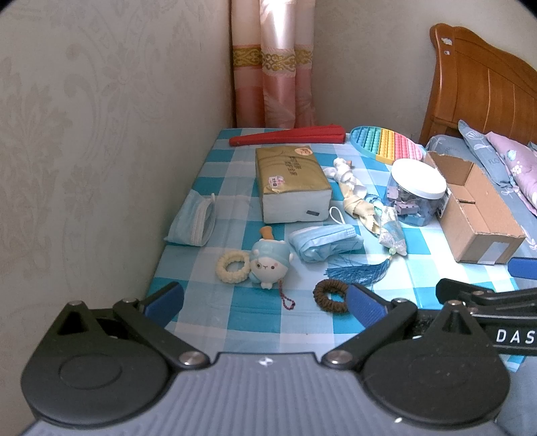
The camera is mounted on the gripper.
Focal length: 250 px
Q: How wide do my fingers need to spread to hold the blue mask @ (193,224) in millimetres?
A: 54mm
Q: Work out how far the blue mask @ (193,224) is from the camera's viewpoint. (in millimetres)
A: 317mm
